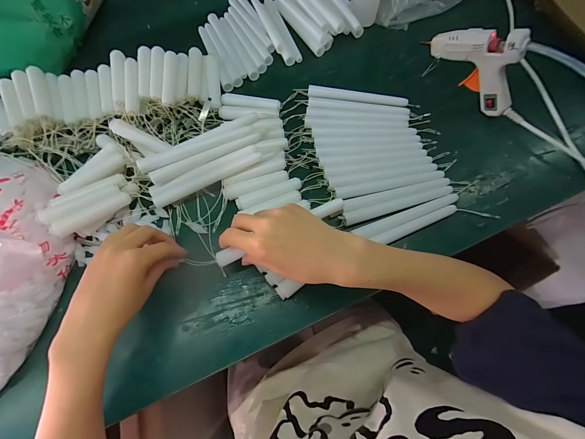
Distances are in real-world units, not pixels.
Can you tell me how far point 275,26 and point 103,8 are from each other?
0.334 m

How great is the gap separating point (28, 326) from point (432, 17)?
0.740 m

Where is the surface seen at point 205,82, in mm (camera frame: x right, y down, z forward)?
(-133, -209, 427)

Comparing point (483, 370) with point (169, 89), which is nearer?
point (483, 370)

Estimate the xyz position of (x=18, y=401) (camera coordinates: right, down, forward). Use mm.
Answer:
(-306, 203, 311)

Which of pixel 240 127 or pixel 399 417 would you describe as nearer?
pixel 399 417

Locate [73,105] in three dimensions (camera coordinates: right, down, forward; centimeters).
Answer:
(-31.7, -16.5, 40.4)

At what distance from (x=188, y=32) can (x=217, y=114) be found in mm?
192

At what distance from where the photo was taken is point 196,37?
48.0 cm

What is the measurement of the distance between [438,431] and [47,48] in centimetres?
68.5

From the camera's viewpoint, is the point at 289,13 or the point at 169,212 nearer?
the point at 169,212

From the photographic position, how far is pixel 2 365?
11.90 inches

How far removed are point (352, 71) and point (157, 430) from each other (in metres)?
0.774

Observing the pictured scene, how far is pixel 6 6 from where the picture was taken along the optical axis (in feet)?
1.227

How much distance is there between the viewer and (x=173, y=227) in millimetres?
367

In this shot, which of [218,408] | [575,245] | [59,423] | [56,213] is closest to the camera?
[59,423]

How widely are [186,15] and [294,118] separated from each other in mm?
310

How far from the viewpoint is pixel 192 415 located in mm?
572

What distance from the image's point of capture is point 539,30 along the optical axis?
0.460 meters

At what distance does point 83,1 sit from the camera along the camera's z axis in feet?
1.460

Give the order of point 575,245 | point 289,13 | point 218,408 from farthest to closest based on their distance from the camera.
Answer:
point 575,245, point 218,408, point 289,13

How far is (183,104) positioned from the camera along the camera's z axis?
1.354 feet

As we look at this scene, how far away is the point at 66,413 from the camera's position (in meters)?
0.239
